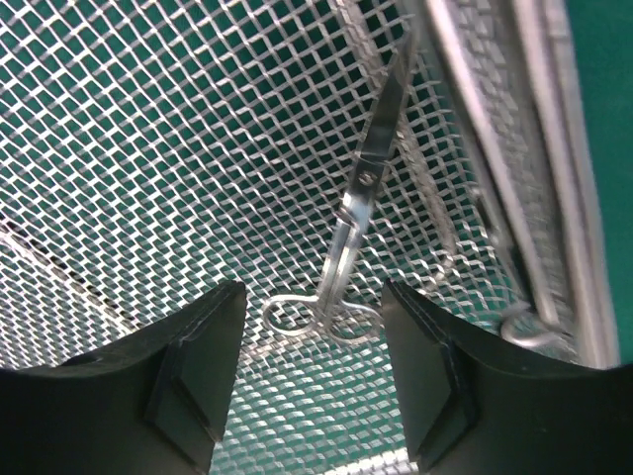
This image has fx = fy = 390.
What is the true 3D distance from the scissors near column 357, row 197 to the surface at column 399, row 285?
34 millimeters
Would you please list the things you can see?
I can see a metal scissor-like instrument on a wire mesh, metal rails, a green surface and two black gripper fingers.
How much distance separates the camera from the scissors near column 357, row 197?
138 millimeters
The surface at column 516, row 37 is how far from the camera?
102 millimeters
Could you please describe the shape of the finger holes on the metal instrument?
They are rounded, oval loops.
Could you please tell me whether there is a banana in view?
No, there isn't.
